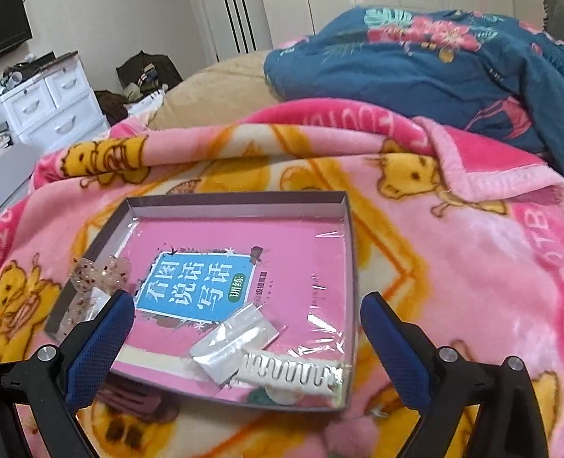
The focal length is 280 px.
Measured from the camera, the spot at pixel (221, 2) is 231.6 cm away.
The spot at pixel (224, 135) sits 40.9 cm from the camera.
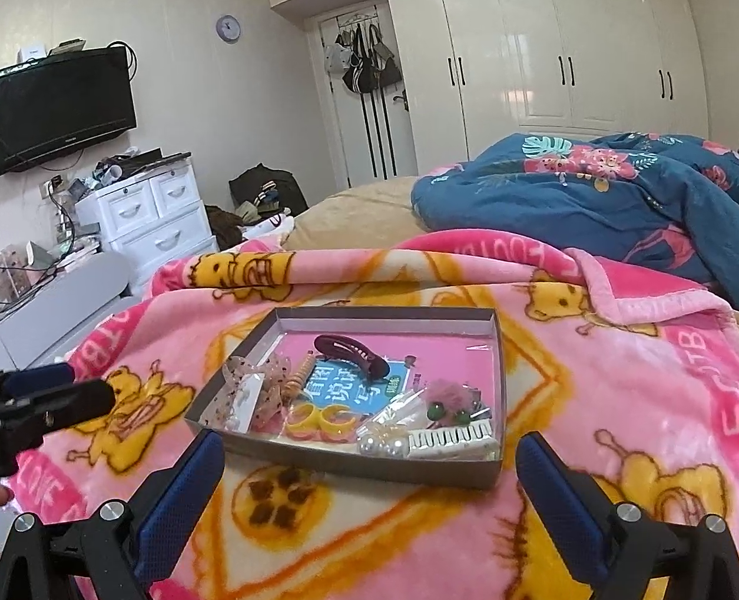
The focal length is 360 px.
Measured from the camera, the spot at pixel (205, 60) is 181.0 cm away.
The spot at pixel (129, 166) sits 127.8 cm from the camera.
